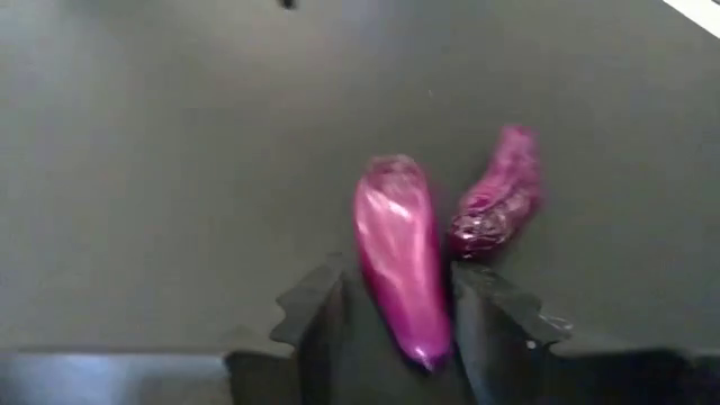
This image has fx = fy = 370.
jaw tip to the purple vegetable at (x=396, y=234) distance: 20 millimeters
